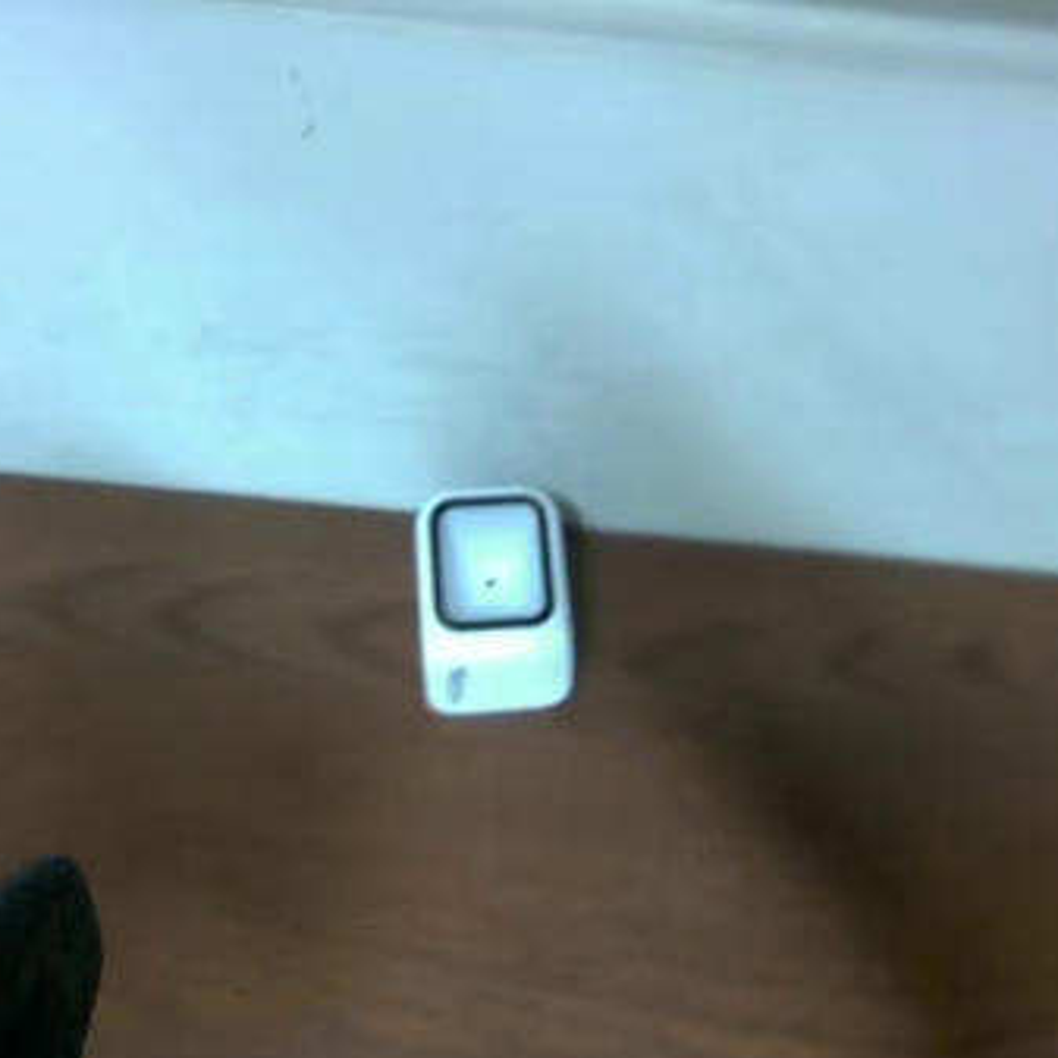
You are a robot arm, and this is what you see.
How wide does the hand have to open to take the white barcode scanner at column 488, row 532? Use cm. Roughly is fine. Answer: Roughly 9 centimeters.
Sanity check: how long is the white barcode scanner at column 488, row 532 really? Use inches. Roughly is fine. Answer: Roughly 5 inches.
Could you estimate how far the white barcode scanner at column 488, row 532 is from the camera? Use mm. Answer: Maybe 630 millimeters.
